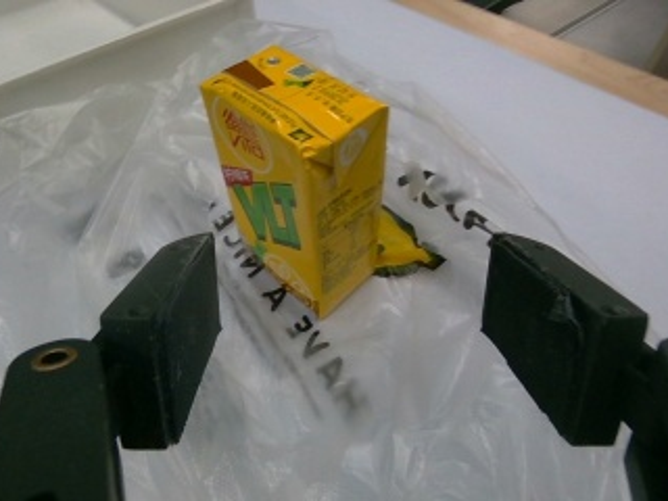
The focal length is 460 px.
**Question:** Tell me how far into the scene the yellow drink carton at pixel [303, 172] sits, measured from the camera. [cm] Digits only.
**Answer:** 15.5

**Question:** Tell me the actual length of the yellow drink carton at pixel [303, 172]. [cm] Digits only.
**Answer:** 11.7

